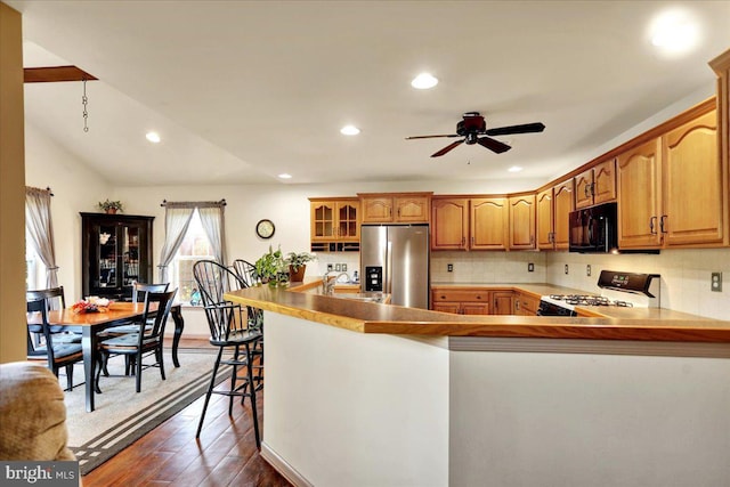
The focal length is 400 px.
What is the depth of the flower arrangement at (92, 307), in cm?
395.5
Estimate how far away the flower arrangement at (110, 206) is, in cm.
618.4
